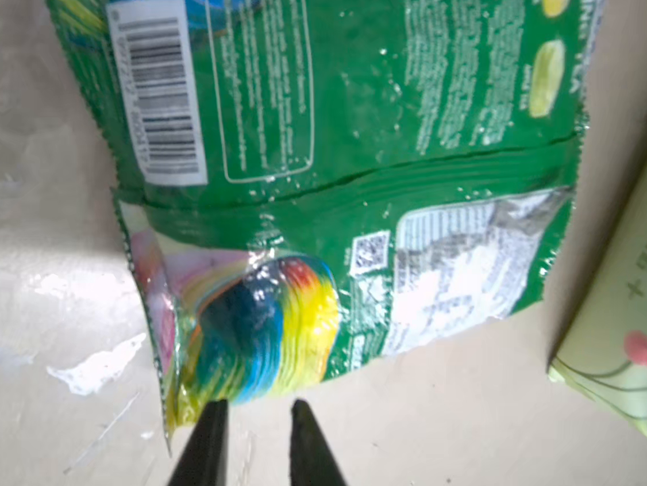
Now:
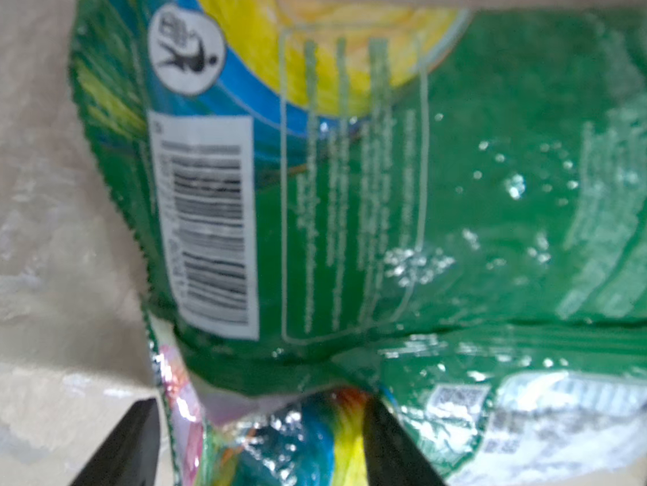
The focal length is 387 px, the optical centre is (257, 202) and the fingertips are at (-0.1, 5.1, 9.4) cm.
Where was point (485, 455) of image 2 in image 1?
[399, 297]
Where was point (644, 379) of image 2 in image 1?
[483, 199]
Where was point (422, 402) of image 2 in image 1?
[347, 263]
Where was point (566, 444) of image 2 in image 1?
[452, 271]
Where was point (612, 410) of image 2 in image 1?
[471, 230]
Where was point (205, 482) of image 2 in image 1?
[178, 365]
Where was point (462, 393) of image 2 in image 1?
[372, 244]
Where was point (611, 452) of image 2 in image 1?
[489, 281]
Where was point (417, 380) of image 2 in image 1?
[339, 238]
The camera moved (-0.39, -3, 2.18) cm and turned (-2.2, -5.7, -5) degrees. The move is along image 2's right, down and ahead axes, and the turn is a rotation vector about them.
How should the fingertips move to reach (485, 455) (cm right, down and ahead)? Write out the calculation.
Match in image 1: (399, 297)
Lens distortion: small
Corrected for the turn = (399, 297) rotated by (2.2, 5.7, 5) degrees = (434, 299)
Parallax in y = 299 − 455 = -156 px
Pixels from centre = 299 − 202 = 97 px
Depth = (focal length × move down − pixels from centre × move ahead) / parallax = (387 × (-3) − 97 × 2.18) / (-156) = (-1161 − 211.46) / (-156) = -1372.46 / (-156) = 8.8 cm
Right of the camera ≈ 5.2 cm
Down from the camera ≈ 5.4 cm
From the fingertips = (right, down, depth) − fingertips = (5.2, 5.4, 8.8) − (-0.1, 5.1, 9.4) = (5.3, 0.3, -0.6) cm
Between the fingers? no
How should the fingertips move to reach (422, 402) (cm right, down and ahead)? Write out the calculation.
Match in image 1: (347, 263)
Lens distortion: small
Corrected for the turn = (347, 263) rotated by (2.2, 5.7, 5) degrees = (383, 259)
Parallax in y = 259 − 402 = -143 px
Pixels from centre = 259 − 202 = 57 px
Depth = (focal length × move down − pixels from centre × move ahead) / parallax = (387 × (-3) − 57 × 2.18) / (-143) = (-1161 − 124.26) / (-143) = -1285.26 / (-143) = 9.0 cm
Right of the camera ≈ 3.8 cm
Down from the camera ≈ 4.4 cm
From the fingertips = (right, down, depth) − fingertips = (3.8, 4.4, 9.0) − (-0.1, 5.1, 9.4) = (3.9, -0.7, -0.4) cm
Between the fingers? maybe
